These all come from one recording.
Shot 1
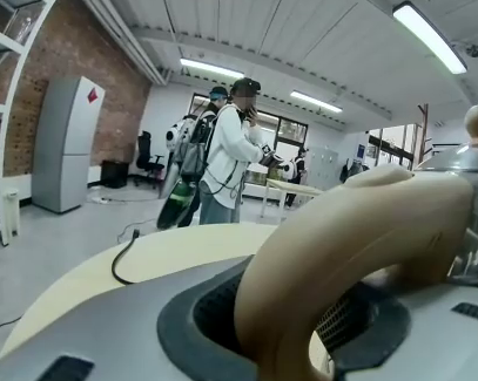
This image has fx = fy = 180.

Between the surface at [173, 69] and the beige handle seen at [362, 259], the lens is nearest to the beige handle seen at [362, 259].
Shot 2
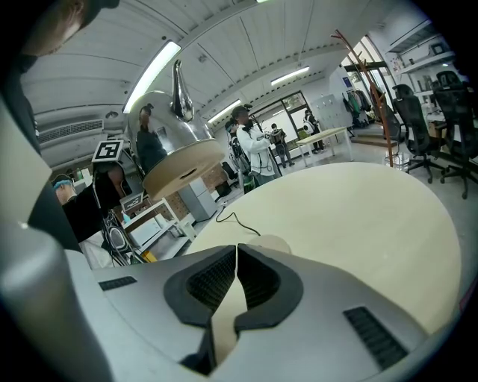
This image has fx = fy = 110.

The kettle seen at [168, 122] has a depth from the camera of 0.13 m.
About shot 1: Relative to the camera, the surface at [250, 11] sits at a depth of 1.64 m.
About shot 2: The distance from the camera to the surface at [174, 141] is 0.13 m.
